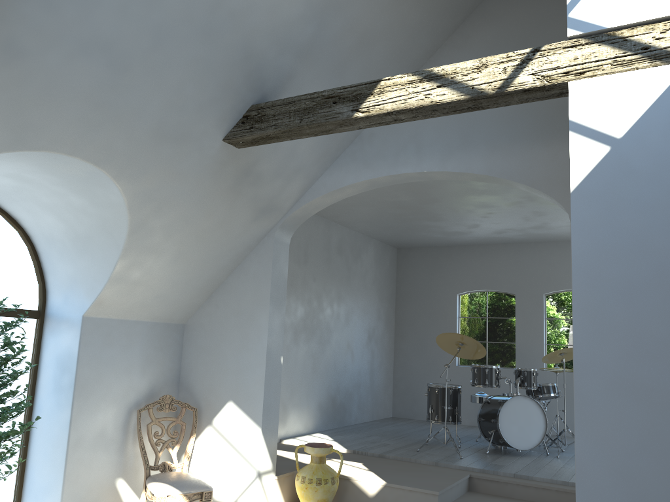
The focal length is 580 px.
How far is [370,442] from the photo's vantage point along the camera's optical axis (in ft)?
23.5

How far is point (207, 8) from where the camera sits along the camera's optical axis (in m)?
3.36

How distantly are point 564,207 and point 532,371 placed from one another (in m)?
3.56

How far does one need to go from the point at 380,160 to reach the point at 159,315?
8.13 feet

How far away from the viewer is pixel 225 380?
5399mm

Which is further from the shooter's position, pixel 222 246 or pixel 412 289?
pixel 412 289

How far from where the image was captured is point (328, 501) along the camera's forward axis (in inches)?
204

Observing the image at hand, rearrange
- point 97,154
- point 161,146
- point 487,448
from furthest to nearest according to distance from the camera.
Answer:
point 487,448, point 161,146, point 97,154

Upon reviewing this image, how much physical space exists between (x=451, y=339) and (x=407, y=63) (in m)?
3.59

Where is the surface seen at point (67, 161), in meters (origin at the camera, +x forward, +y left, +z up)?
(3.66, 1.69, 0.57)

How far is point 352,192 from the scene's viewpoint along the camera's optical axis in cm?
528

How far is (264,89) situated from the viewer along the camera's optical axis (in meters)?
4.07

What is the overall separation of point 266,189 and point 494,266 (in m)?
5.66

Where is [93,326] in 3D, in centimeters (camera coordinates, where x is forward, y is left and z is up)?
(484, 202, -63)

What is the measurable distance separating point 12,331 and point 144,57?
2.76m

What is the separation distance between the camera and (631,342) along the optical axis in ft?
8.83

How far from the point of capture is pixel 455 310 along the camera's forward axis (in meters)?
9.73

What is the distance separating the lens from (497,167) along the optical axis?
4452mm

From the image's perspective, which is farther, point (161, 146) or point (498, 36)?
point (498, 36)

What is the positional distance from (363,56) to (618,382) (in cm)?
292

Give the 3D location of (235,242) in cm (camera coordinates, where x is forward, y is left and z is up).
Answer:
(524, 90, 7)

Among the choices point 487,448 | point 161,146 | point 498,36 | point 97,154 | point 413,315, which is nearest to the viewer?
point 97,154

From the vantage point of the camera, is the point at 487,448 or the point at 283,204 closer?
the point at 283,204
